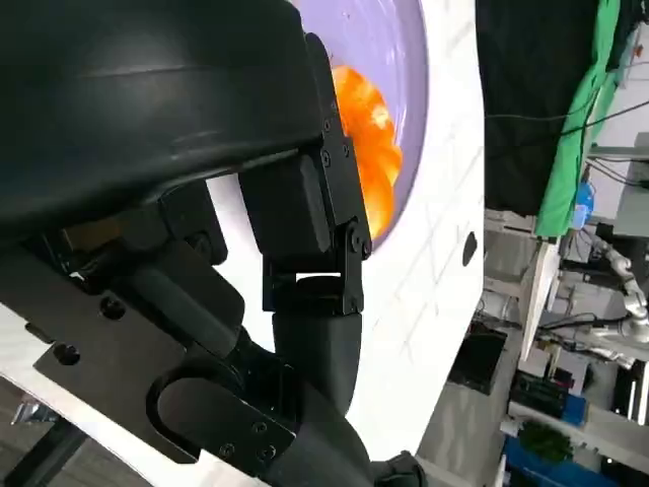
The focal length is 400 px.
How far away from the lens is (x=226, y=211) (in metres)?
0.209

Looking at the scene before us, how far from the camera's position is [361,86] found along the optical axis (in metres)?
0.223

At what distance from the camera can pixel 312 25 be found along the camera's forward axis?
225 millimetres

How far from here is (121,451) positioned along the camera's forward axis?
185mm

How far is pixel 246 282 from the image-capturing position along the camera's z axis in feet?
0.766

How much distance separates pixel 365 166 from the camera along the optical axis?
0.234 m

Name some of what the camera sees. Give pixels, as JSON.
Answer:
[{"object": "plate", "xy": [390, 51]}]

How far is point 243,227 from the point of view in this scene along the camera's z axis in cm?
22.2
